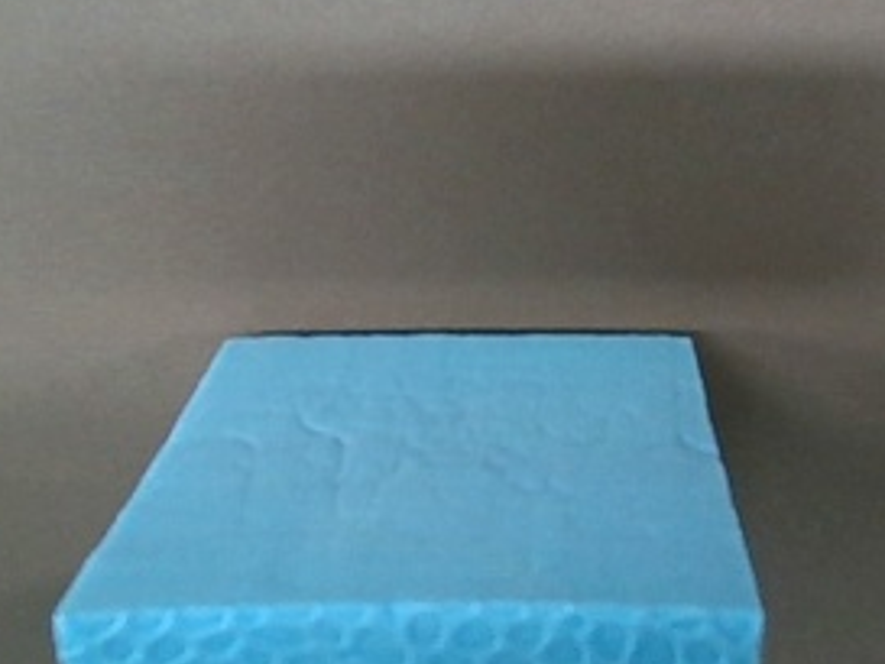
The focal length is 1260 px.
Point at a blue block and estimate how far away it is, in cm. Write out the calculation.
Pixel: (410, 633)
Endpoints: (63, 662), (756, 662)
Size in the image = 756 - 63 = 693 px
Actual size ≈ 5.7 cm
Depth = focal length · actual size / size in the image = 1260 · 5.7 / 693 = 10.4 cm
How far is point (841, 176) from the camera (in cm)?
15.7
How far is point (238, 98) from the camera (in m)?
0.153
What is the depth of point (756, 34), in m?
0.151
